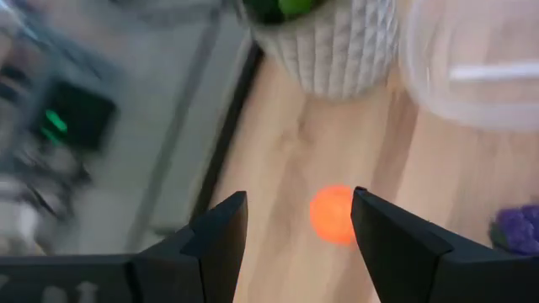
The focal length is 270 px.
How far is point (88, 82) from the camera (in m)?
2.572
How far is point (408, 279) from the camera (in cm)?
6.8
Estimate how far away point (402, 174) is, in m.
0.263
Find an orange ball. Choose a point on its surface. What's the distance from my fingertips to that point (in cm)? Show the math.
Where the fingertips would meet: at (297, 201), depth ≈ 11.0 cm
Orange ball: at (332, 201), depth ≈ 25.0 cm
Forward = object depth - fingertip depth = 25.0 - 11.0 = 14.0 cm
Right of the fingertips ≈ 4.5 cm
Down from the fingertips ≈ 2.4 cm
Distance = sqrt(forward^2 + right^2 + down^2) = sqrt(14.0^2 + 4.5^2 + 2.4^2) = 14.9 cm
